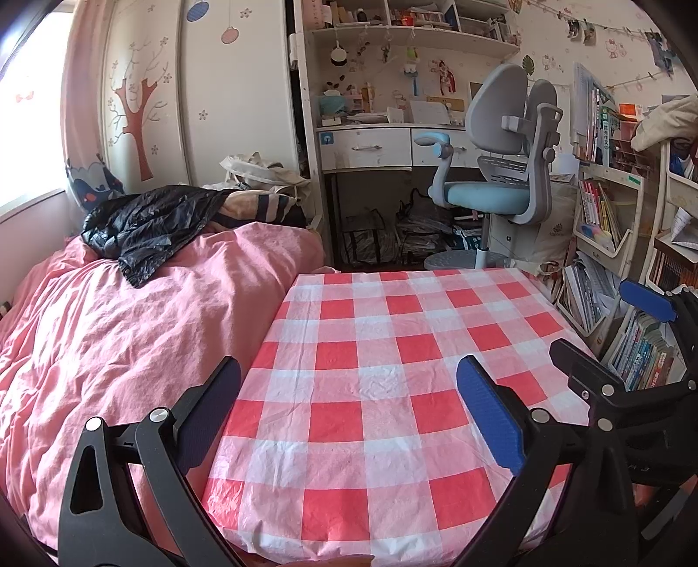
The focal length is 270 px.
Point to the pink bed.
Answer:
(109,340)

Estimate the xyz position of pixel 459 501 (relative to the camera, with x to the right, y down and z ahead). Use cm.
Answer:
(9.7, 18.9, 16.0)

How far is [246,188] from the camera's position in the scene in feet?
3.040

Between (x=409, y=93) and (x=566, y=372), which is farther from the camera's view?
(x=409, y=93)

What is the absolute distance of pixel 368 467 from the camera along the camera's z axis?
8.16 inches

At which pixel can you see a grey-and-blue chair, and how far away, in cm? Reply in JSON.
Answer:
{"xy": [502, 175], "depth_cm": 68.5}

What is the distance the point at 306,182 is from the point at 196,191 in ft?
1.443

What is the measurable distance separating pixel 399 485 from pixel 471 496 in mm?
68

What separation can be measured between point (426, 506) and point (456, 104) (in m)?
1.886

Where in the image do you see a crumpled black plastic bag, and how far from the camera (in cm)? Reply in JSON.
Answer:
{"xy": [144, 227], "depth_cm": 62.7}

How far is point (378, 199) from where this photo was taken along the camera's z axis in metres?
1.666

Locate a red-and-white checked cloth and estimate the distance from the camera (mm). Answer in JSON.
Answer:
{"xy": [371, 349], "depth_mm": 359}

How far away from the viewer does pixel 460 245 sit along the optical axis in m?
1.469

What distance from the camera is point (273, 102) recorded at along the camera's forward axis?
94.2 cm

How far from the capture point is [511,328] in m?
0.357

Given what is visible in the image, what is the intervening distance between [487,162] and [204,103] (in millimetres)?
1225

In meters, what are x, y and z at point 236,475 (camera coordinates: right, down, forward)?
(-0.106, 0.183, 0.192)

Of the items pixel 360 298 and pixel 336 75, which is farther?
pixel 336 75

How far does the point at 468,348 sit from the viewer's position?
0.337 m

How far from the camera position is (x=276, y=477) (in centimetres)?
19.6

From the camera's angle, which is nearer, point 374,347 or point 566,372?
point 566,372

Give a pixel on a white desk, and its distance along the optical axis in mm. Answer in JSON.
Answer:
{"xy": [371, 148], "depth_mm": 1071}
